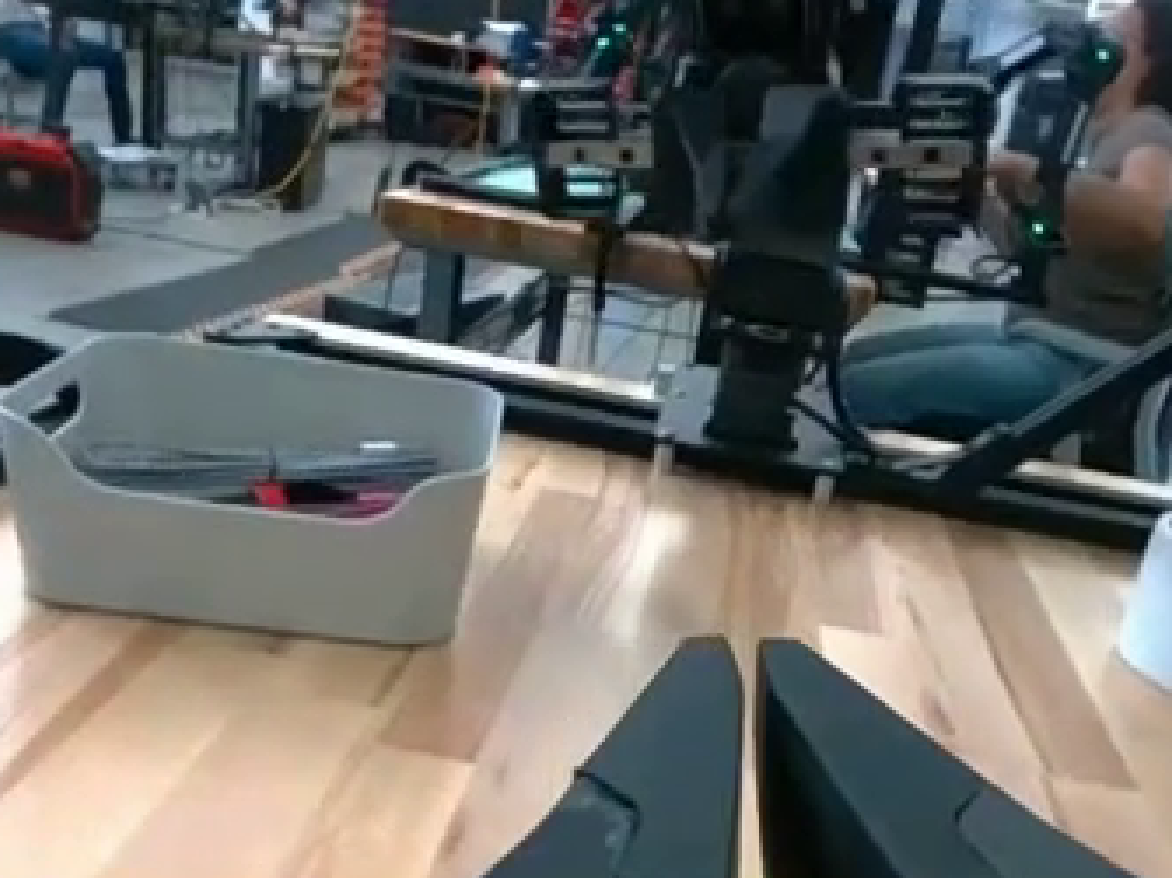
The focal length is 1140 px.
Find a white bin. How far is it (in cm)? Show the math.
Pixel: (257, 554)
Edge pixels: (2, 456), (481, 516)
Apparent span = sqrt((481 - 2)^2 + (516 - 456)^2) = 483 px
Physical span: about 18.6 cm
Depth = focal length * physical span / apparent span = 1140 * 18.6 / 483 = 43.9 cm
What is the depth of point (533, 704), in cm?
46.0
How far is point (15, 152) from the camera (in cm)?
426.3
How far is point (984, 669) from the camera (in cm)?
55.5
